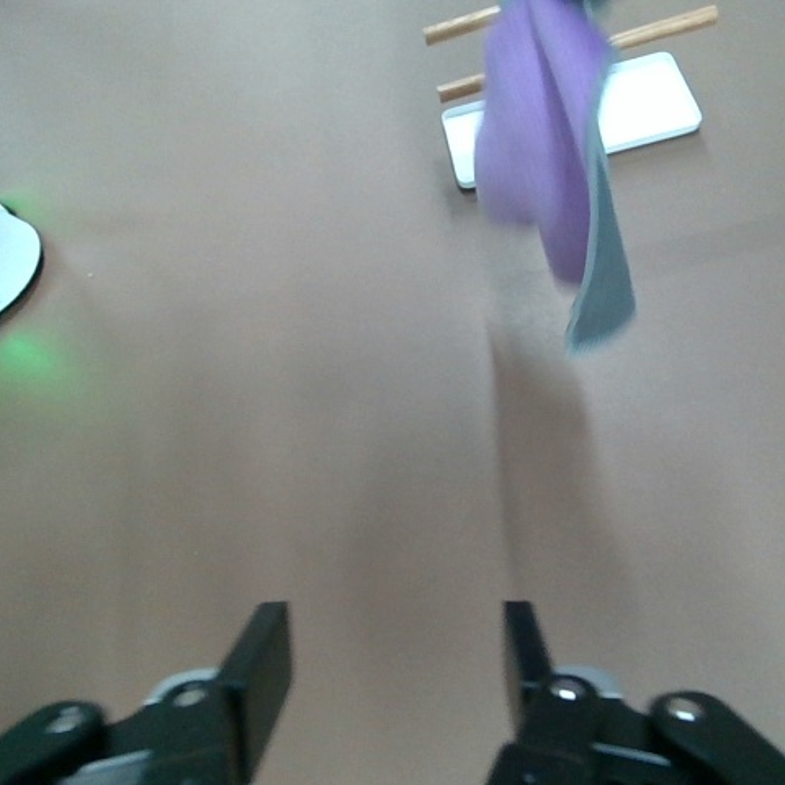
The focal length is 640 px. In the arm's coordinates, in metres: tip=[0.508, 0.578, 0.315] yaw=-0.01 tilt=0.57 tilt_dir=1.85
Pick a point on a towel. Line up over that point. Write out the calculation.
Towel: pixel (542, 148)
Where the gripper would land: (502, 658)
Gap right in the image ≈ 0.054 m
Gap up in the image ≈ 0.224 m
Image right, in the arm's axes = (cos(yaw), sin(yaw)) = (cos(-0.01), sin(-0.01)) = (1.000, -0.010)
Image up, in the arm's axes = (-sin(yaw), cos(yaw)) = (0.010, 1.000)
Move = gap right * image right + gap up * image up = 0.054 * (1.000, -0.010) + 0.224 * (0.010, 1.000) = (0.056, 0.223) m
Goal = tip + move = (0.508, 0.578) + (0.056, 0.223) = (0.564, 0.801) m
Distance to move = sqrt(0.056^2 + 0.223^2) = 0.230 m
Lined up before the move (within 0.02 m)? 0.230 >= 0.02, so no
